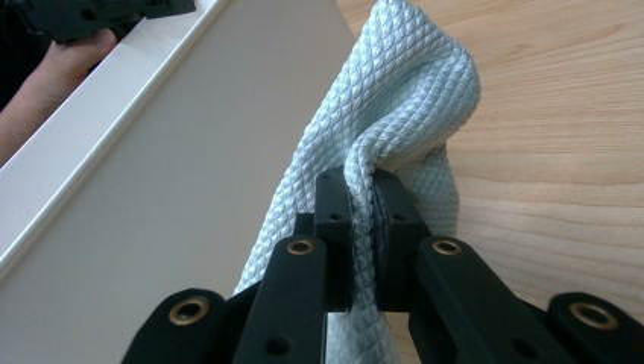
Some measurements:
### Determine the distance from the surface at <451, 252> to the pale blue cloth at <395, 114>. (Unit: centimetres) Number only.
4.5

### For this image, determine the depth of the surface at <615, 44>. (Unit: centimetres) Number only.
19.1

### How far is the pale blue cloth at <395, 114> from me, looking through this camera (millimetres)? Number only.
98

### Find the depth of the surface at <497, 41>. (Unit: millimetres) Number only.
245

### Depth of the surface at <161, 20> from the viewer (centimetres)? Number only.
27.5

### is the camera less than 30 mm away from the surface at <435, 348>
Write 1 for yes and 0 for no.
0

